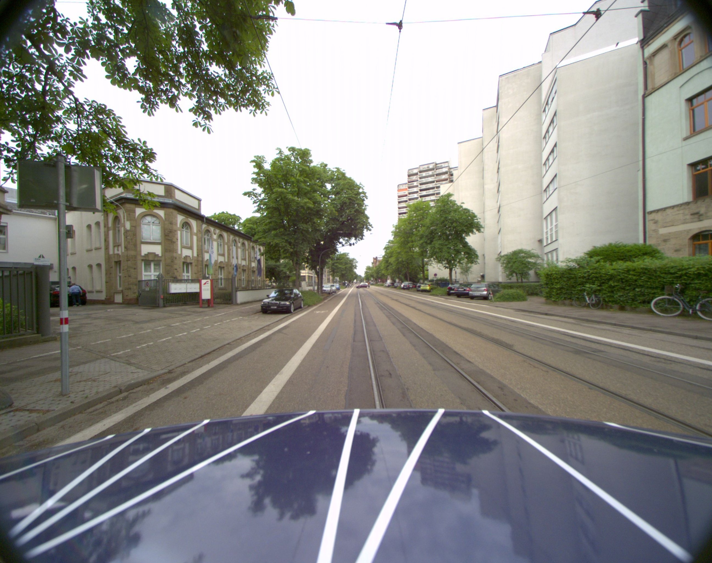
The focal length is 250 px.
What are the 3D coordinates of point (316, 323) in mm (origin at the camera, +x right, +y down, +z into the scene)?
(-1755, 1682, 10750)

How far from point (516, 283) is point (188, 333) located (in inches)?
1252

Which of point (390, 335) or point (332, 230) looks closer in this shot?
point (390, 335)

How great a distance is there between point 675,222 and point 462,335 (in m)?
16.0

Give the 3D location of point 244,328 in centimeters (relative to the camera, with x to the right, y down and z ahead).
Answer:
(-453, 178, 999)

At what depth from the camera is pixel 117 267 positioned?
784 inches

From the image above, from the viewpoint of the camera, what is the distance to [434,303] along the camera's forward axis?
19.0 meters

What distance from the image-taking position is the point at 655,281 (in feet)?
31.2

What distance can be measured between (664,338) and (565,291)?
24.4 ft

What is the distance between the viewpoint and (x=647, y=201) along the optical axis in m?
14.9

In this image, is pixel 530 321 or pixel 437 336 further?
pixel 530 321

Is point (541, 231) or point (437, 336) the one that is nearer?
point (437, 336)

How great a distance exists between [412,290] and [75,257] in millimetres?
40007

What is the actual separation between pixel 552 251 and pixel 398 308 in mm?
19497

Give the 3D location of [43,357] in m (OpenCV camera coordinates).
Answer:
(-7.56, 1.76, 6.02)

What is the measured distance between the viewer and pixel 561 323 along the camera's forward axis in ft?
31.2

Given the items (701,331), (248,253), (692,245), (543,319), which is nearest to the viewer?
(701,331)

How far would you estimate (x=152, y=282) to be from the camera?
1624cm

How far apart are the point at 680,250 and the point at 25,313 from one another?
27.2 m

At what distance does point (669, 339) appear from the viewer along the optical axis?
22.7 ft

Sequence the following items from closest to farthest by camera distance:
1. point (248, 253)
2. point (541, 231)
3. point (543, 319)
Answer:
point (543, 319) < point (541, 231) < point (248, 253)

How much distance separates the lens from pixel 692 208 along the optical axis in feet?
42.1

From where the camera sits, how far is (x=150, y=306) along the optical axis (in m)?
16.6
